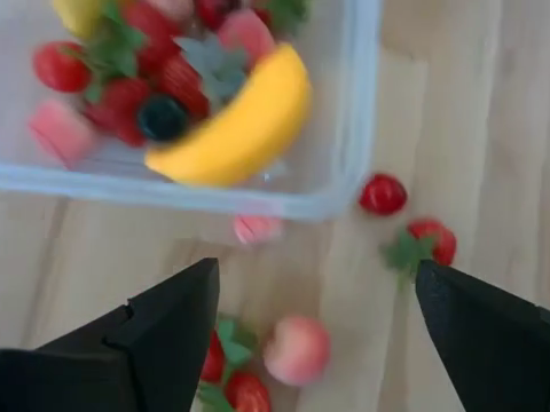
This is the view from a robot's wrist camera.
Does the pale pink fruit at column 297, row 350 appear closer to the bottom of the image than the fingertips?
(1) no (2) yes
(2) yes
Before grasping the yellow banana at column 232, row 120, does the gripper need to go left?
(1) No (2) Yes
(2) Yes
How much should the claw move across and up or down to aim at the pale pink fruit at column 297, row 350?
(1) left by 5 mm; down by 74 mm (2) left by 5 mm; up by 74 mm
(1) left by 5 mm; down by 74 mm
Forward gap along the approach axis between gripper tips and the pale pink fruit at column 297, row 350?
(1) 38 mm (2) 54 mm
(2) 54 mm
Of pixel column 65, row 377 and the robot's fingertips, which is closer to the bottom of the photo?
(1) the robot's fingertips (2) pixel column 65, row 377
(2) pixel column 65, row 377
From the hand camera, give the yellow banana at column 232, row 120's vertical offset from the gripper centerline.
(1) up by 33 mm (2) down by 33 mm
(1) up by 33 mm
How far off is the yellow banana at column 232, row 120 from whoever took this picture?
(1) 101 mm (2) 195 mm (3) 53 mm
(2) 195 mm
